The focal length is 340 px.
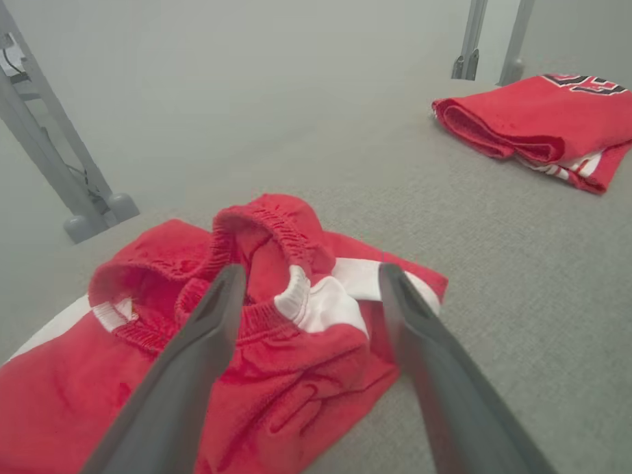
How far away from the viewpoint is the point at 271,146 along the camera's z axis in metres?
0.736

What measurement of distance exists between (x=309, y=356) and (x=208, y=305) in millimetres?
66

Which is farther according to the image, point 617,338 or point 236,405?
point 617,338

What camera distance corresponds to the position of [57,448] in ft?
0.472

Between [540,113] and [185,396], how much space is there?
1.288ft

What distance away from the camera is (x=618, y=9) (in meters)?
0.627

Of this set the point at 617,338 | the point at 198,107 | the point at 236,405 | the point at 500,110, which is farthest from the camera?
the point at 198,107

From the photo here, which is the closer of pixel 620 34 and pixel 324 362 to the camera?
pixel 324 362

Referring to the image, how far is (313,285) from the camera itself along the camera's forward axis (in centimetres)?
16.0

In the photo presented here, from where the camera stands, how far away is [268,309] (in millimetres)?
140

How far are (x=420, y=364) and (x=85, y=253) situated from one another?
0.327 meters

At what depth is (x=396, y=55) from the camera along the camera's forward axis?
2.655 ft

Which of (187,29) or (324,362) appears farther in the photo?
(187,29)

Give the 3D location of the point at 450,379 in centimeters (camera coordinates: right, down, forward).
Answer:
(2.6, 2.8, 6.4)

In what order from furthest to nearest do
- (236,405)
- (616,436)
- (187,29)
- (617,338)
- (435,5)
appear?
(435,5), (187,29), (617,338), (616,436), (236,405)

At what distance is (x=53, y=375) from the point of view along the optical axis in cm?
18.9

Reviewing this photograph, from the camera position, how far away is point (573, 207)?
272 mm

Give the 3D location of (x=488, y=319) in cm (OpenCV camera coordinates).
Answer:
(10.6, 5.1, 20.4)

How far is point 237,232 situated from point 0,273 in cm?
58.1

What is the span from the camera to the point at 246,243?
173 millimetres

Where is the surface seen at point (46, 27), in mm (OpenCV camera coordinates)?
(-345, -269, 423)

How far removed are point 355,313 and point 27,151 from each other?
21.98 inches

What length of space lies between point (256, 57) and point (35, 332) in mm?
552
